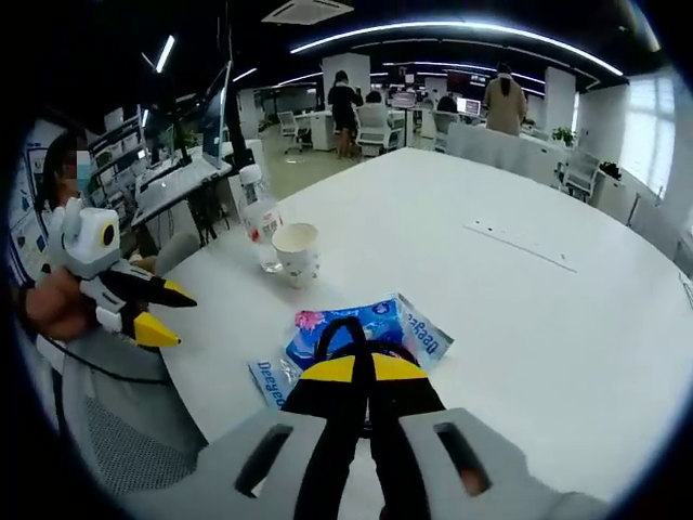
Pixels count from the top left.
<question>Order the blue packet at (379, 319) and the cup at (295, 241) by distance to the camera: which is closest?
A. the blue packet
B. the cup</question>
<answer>A.</answer>
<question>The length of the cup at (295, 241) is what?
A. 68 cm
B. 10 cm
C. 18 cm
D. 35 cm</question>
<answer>B.</answer>
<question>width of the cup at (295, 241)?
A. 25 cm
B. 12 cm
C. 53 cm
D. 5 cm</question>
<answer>D.</answer>
